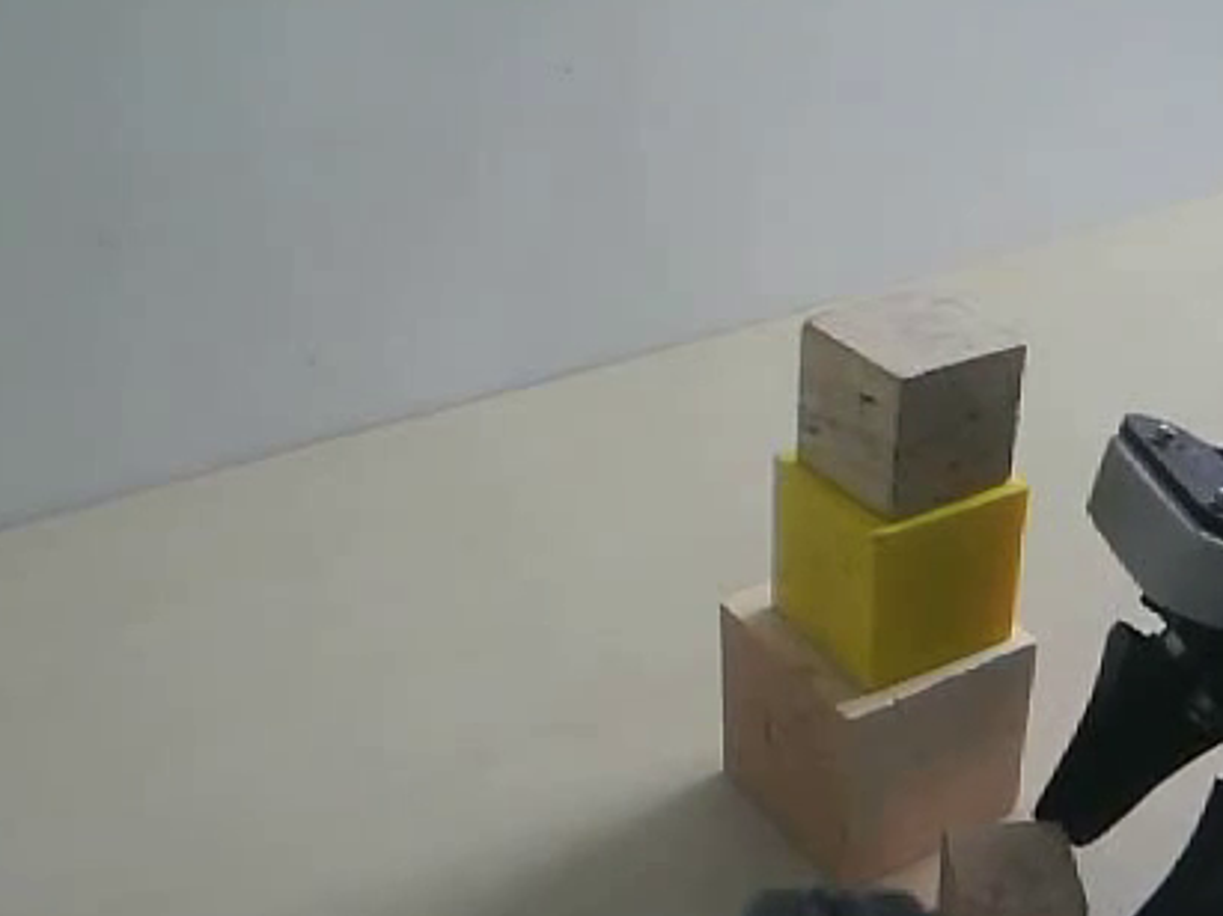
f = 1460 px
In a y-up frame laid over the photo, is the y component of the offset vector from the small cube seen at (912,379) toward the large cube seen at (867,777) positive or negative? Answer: negative
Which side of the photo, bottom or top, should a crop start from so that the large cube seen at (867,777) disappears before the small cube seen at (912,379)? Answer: bottom
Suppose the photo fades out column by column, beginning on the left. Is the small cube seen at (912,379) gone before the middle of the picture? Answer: no
